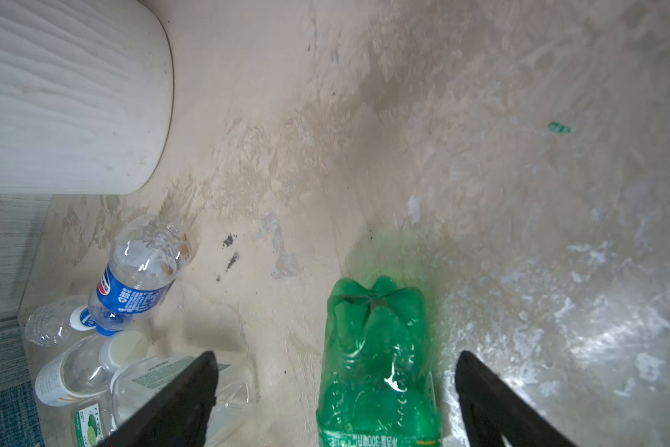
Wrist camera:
Which direction, right or left in the image, do you nudge the green plastic bottle near (377, 413) to move it farther from the lime label near (89, 432)? Right.
A shout from the camera bounces off each object. Which of the green plastic bottle near (377, 413) or the lime label near (89, 432) sends its echo back slower? The lime label.
If the green plastic bottle near (377, 413) were moved halfway toward the lime label near (89, 432), would it then be left of the lime label near (89, 432) in the camera's view? No.
With focus locked on the green plastic bottle near (377, 413), does the lime label near (89, 432) sit behind the focus or in front of the focus? Behind the focus.
